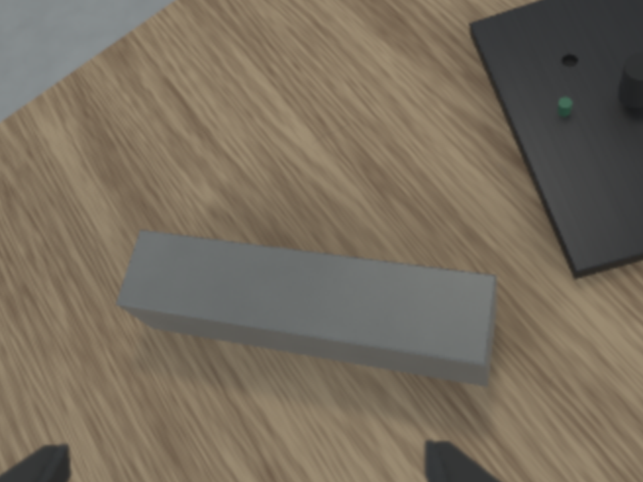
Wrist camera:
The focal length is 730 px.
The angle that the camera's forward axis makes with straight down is 25 deg.
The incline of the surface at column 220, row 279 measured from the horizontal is 0 deg.
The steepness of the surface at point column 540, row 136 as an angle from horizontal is 0 deg.
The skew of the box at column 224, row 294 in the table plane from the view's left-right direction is 12 deg.
